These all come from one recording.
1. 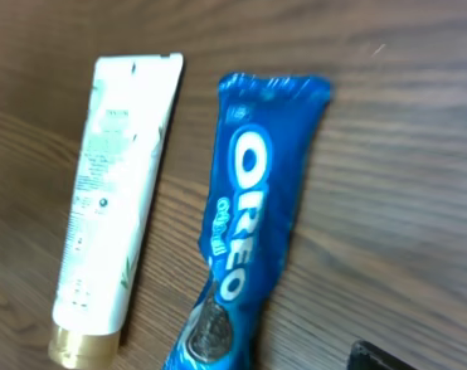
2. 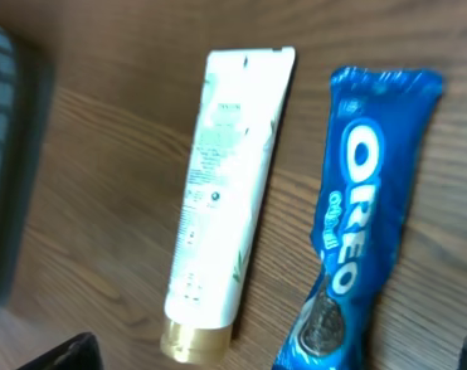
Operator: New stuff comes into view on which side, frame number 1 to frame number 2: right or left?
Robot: left
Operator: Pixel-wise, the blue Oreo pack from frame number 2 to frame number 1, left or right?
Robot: left
